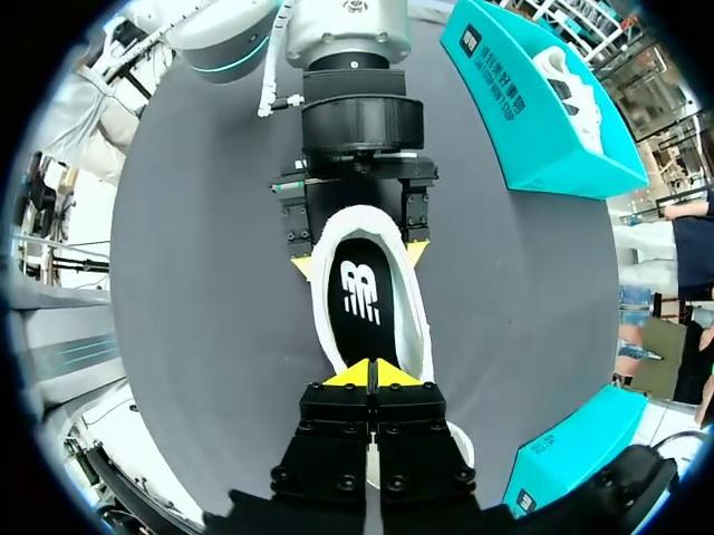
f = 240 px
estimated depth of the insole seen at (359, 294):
20.6 centimetres
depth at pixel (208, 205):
23.1 centimetres
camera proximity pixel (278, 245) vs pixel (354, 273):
Pixel (354, 273)
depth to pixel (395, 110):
8.8 centimetres
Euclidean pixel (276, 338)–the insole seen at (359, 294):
11.1 centimetres
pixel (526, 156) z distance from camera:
21.6 centimetres
